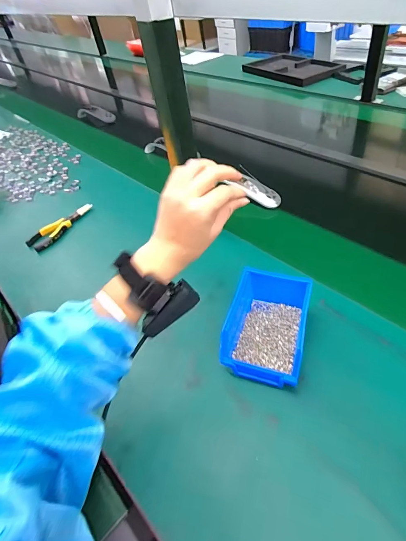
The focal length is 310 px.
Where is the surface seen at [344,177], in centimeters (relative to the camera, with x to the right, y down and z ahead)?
(62.6, -41.2, 128.2)

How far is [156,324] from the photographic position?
1.227 feet

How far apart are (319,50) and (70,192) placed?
1.387 metres

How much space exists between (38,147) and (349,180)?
122.3 centimetres

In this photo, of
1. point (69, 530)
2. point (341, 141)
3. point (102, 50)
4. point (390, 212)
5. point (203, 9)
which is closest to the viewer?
point (69, 530)

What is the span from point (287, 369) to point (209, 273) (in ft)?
0.670

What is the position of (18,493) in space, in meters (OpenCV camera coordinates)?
(-0.125, 0.148, 0.262)

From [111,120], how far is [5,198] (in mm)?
535

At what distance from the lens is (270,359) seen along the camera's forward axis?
46.2 centimetres

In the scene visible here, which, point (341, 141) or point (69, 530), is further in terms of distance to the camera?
point (341, 141)

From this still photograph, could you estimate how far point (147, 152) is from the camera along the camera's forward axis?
0.965 m

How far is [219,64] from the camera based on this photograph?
155.2cm

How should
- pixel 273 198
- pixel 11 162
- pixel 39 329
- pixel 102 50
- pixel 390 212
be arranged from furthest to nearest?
pixel 102 50 > pixel 390 212 > pixel 11 162 > pixel 273 198 > pixel 39 329

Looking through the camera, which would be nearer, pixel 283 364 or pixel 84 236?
pixel 283 364

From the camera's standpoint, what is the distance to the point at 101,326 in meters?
0.307

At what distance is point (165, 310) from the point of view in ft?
1.220

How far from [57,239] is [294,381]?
0.574 metres

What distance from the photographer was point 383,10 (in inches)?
9.31

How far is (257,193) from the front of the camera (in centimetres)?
71.0

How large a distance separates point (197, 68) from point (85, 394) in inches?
66.92

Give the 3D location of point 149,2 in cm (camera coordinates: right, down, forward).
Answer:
(-7.4, -36.5, 38.0)

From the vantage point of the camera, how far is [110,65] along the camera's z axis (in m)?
1.961

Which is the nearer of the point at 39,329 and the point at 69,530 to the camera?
the point at 69,530
